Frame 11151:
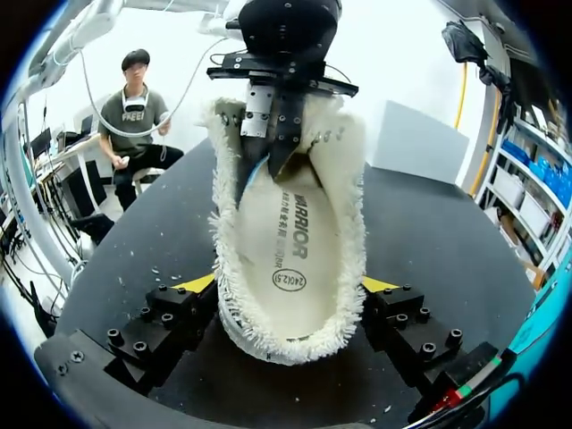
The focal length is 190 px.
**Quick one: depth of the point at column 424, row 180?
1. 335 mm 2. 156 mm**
1.

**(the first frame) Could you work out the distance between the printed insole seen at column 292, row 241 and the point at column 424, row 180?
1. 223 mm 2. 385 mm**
2.

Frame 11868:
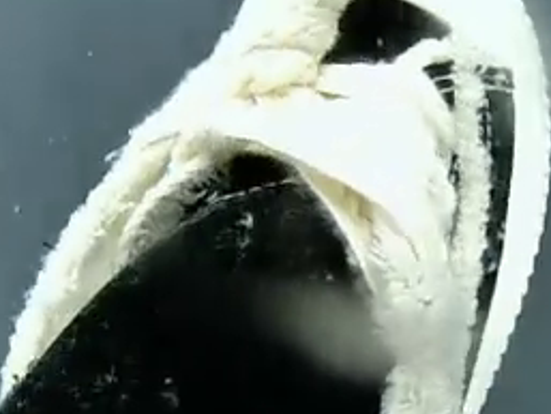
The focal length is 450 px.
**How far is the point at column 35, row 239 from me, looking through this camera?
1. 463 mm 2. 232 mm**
2.

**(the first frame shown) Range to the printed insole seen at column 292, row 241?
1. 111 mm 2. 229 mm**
1.

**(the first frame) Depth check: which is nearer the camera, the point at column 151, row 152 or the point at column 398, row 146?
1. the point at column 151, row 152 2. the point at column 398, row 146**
2.

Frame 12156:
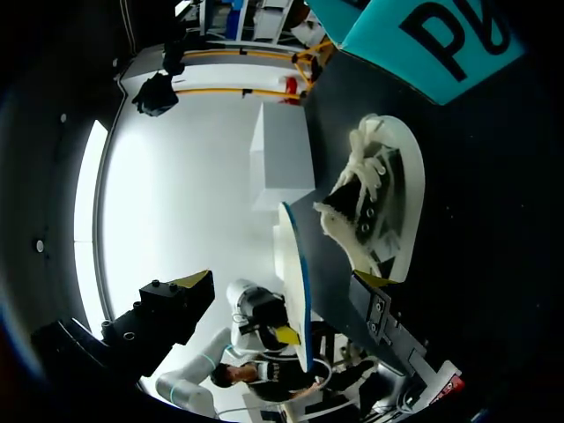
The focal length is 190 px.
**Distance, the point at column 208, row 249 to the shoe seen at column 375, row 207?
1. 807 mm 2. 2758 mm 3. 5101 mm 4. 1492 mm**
4.

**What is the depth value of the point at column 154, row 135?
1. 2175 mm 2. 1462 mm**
2.

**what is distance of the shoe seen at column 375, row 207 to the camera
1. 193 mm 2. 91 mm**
1.

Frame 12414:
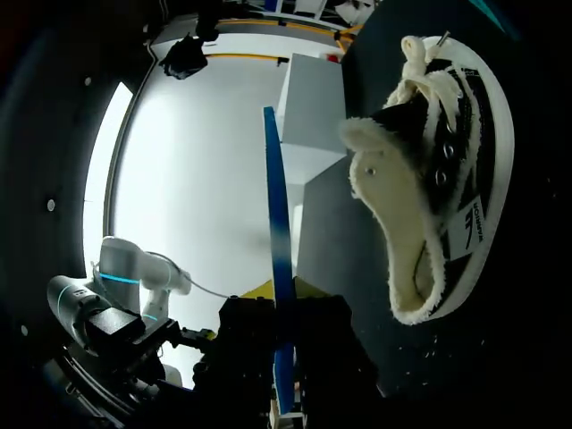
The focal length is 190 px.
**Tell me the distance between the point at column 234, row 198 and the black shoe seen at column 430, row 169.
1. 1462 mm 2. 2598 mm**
1.

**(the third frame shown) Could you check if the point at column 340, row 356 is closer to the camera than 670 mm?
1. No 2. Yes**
1.

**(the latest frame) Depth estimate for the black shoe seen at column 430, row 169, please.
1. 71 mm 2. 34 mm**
1.

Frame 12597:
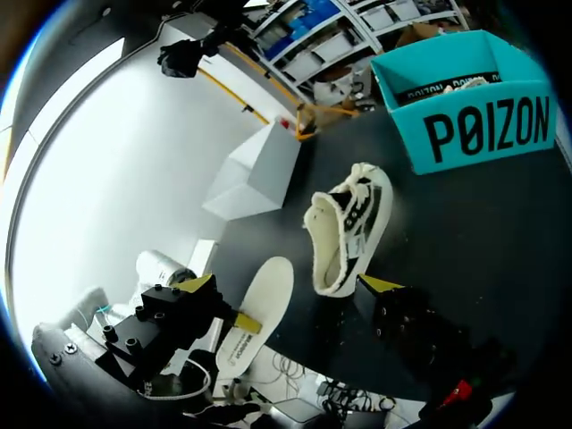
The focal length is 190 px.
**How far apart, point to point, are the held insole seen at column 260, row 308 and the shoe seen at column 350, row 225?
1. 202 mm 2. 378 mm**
1.

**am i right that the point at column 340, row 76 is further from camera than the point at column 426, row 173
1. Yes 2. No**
1.

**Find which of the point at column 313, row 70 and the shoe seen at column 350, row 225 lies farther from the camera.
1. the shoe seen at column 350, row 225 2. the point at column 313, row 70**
2.

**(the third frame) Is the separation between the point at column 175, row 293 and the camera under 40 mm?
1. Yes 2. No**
2.

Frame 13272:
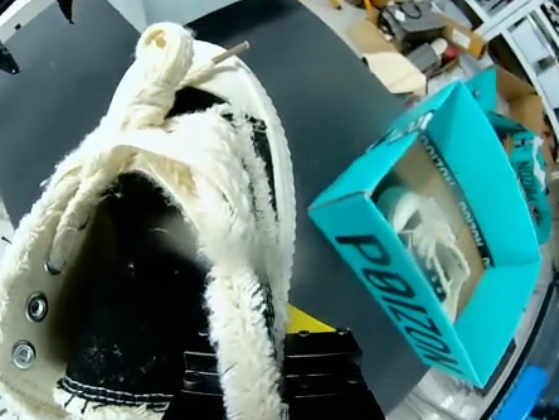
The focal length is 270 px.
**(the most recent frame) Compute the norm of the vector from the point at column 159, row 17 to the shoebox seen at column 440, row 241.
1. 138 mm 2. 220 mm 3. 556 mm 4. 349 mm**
3.

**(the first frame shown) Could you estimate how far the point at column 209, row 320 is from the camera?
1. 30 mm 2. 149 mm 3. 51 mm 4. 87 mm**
4.

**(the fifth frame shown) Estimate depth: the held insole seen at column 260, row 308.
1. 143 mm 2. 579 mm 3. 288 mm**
3.

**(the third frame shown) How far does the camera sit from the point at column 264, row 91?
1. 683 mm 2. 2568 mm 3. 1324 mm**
3.

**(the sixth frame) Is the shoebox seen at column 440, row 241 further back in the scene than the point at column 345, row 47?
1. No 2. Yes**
1.

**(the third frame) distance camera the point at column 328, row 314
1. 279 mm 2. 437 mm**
2.

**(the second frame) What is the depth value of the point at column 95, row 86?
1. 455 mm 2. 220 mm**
2.

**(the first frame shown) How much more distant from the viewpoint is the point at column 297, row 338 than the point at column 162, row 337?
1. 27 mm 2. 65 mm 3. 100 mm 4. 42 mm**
1.

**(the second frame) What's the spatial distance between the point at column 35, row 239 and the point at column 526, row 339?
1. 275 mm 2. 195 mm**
1.

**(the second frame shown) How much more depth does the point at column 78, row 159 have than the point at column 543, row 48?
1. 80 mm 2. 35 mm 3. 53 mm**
2.

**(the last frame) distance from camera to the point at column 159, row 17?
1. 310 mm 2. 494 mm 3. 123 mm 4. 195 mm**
1.

